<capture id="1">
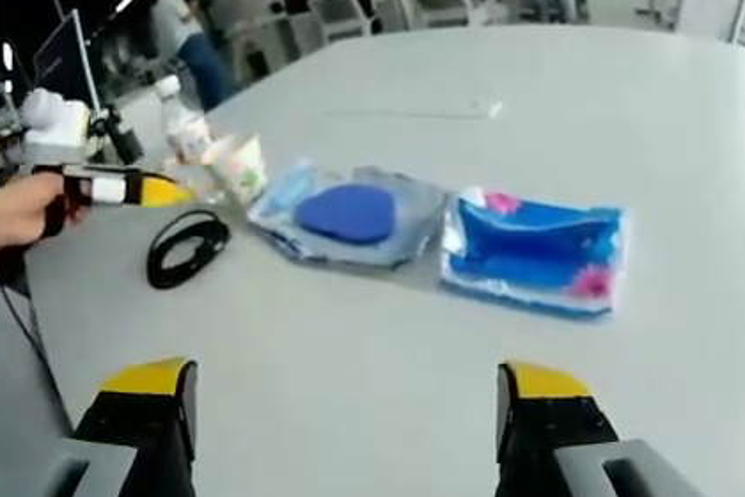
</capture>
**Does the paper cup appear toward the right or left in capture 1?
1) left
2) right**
1) left

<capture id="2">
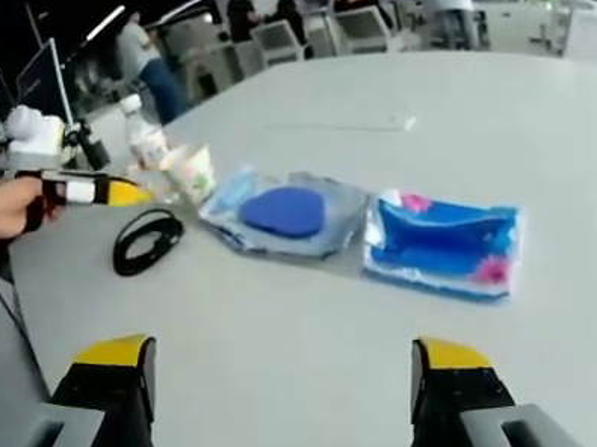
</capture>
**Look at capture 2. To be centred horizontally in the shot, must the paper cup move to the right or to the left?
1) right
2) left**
1) right

